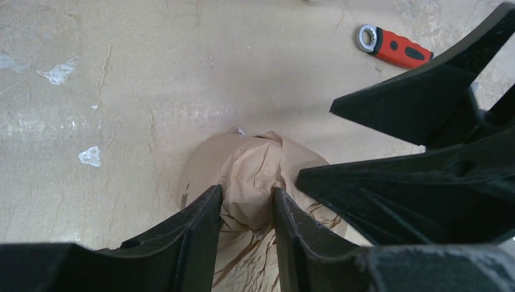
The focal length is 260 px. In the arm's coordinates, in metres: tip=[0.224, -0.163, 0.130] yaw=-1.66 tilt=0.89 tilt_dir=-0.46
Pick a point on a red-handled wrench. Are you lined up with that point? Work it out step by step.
Red-handled wrench: pixel (388, 45)
Going straight down, the gripper lands at: (247, 190)
Error right in the image ~ 0.233 m
Error up in the image ~ 0.150 m
Image right, in the arm's axes = (cos(yaw), sin(yaw)) = (cos(-1.66), sin(-1.66)) = (-0.089, -0.996)
Image up, in the arm's axes = (-sin(yaw), cos(yaw)) = (0.996, -0.089)
Move = error right * image right + error up * image up = 0.233 * (-0.089, -0.996) + 0.150 * (0.996, -0.089) = (0.129, -0.245) m
Target = tip + move = (0.224, -0.163) + (0.129, -0.245) = (0.353, -0.408) m
Distance to move = sqrt(0.129**2 + (-0.245)**2) = 0.277 m
Lined up (within 0.02 m)? 0.277 >= 0.02, so no
